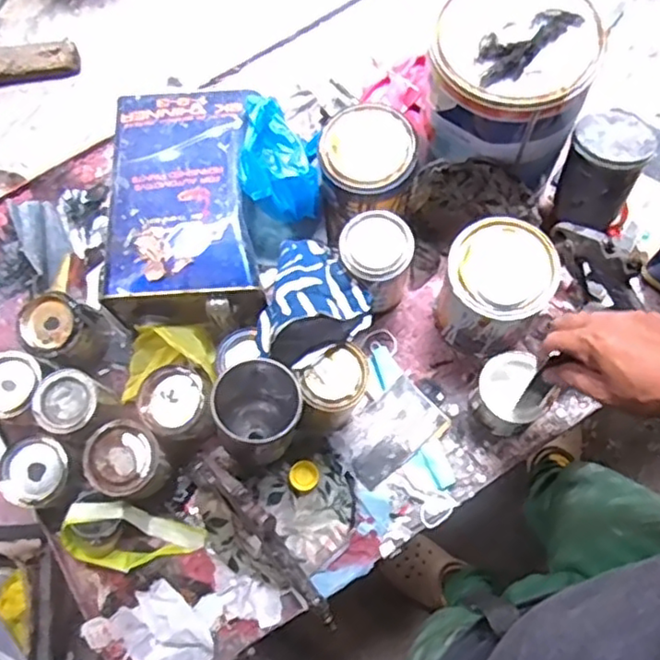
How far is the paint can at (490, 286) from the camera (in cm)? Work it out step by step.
Opposite edges: (496, 216), (496, 354)
Actual size ≈ 14.5 cm
Apparent size = 354 - 216 = 138 px
Focal length ≈ 650 px
Distance = focal length × actual size / apparent size = 650 × 14.5 / 138 = 68.3 cm
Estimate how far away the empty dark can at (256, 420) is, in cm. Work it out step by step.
Opposite edges: (257, 359), (257, 468)
Actual size ≈ 10.8 cm
Apparent size = 468 - 359 = 109 px
Distance = focal length × actual size / apparent size = 650 × 10.8 / 109 = 64.4 cm
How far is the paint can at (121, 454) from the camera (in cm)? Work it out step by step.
Opposite edges: (82, 466), (171, 466)
Actual size ≈ 9.3 cm
Apparent size = 171 - 82 = 89 px
Distance = focal length × actual size / apparent size = 650 × 9.3 / 89 = 67.9 cm
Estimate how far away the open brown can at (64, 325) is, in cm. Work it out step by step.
Opposite edges: (20, 311), (106, 354)
Actual size ≈ 10.7 cm
Apparent size = √((106 - 20)² + (354 - 311)²) = 96 px
Distance = focal length × actual size / apparent size = 650 × 10.7 / 96 = 72.4 cm
